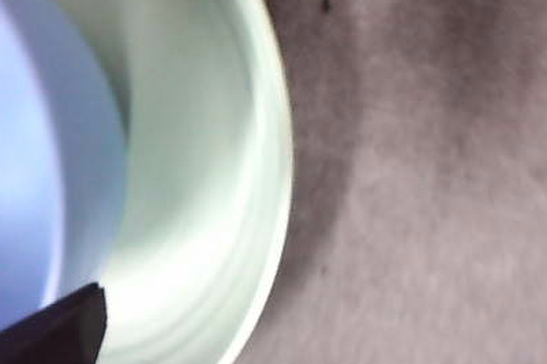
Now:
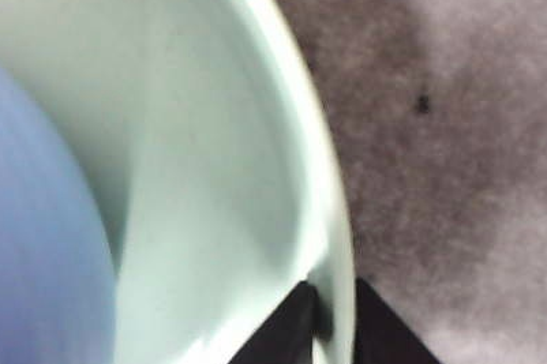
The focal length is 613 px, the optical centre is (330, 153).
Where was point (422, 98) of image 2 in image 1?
[324, 1]
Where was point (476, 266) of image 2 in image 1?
[371, 111]
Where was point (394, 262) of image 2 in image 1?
[318, 119]
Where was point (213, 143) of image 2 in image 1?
[190, 56]
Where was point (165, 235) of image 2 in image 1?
[161, 128]
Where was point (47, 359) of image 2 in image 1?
[83, 162]
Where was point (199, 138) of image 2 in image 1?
[180, 53]
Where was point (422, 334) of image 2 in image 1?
[341, 169]
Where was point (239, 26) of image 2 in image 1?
out of view
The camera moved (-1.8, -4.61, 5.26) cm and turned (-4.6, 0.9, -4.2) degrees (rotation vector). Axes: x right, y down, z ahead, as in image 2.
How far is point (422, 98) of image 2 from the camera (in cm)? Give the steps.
Same point in image 1: (324, 1)
Lens distortion: small
Corrected for the turn = (324, 1) rotated by (4.6, -0.9, 4.2) degrees = (327, -53)
Parallax in y = -53 - 98 = -151 px
Pixels from centre = -53 - 153 = -206 px
Depth = (focal length · move down - pixels from centre · move ahead) / parallax = (613 · (-4.61) - (-206) · 5.26) / (-151) = (-2825.93 - (-1083.56)) / (-151) = -1742.37 / (-151) = 11.5 cm
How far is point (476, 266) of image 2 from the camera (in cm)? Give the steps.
Same point in image 1: (371, 111)
Lens distortion: small
Corrected for the turn = (371, 111) rotated by (4.6, -0.9, 4.2) degrees = (366, 64)
Parallax in y = 64 - 266 = -202 px
Pixels from centre = 64 - 153 = -89 px
Depth = (focal length · move down - pixels from centre · move ahead) / parallax = (613 · (-4.61) - (-89) · 5.26) / (-202) = (-2825.93 - (-468.14)) / (-202) = -2357.79 / (-202) = 11.7 cm
